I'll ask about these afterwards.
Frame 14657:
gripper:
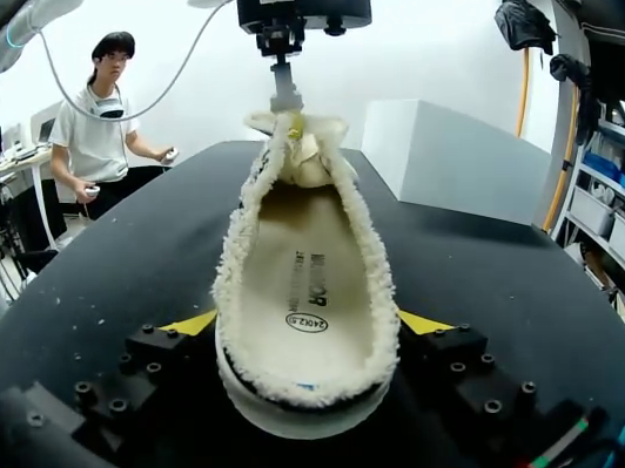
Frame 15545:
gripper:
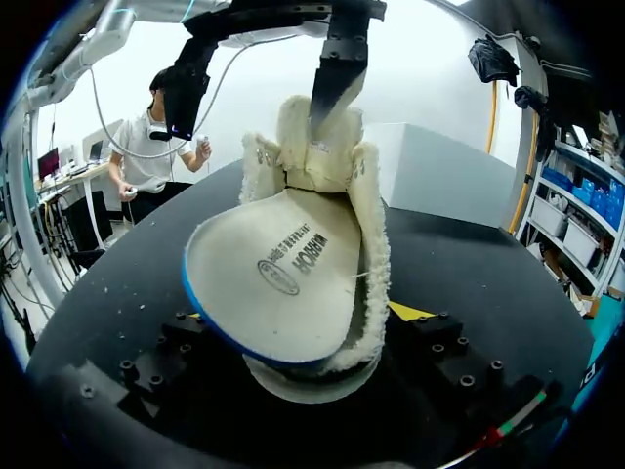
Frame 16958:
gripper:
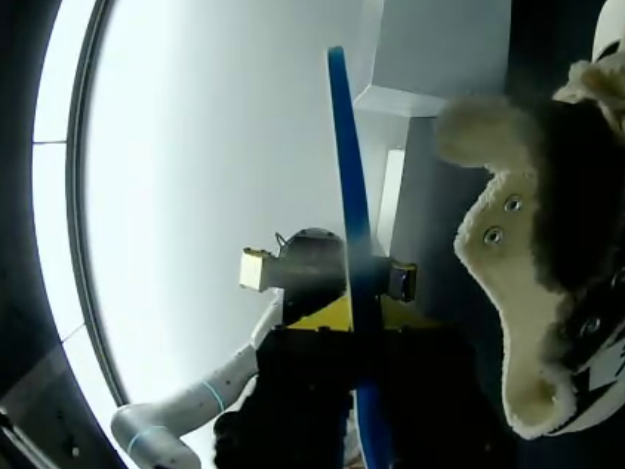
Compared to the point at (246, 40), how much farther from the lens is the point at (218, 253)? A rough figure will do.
Roughly 13 inches
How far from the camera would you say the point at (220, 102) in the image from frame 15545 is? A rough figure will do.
Roughly 46 inches
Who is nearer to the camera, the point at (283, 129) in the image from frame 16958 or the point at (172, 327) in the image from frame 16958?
The point at (283, 129) in the image from frame 16958
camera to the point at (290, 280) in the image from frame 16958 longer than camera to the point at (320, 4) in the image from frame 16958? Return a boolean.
False
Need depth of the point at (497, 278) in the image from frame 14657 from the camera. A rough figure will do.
Roughly 7 inches
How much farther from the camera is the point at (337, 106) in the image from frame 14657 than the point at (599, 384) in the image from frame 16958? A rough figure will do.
47 inches
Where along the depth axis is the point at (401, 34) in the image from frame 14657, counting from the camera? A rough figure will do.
Roughly 40 inches
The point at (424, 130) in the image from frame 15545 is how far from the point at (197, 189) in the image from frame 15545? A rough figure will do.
Roughly 16 inches
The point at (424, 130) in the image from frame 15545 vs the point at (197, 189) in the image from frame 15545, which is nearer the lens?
The point at (424, 130) in the image from frame 15545
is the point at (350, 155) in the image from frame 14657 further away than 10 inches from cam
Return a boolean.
True
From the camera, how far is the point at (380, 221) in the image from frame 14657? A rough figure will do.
Roughly 10 inches
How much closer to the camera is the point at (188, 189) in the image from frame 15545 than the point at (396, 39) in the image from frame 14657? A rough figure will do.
28 inches
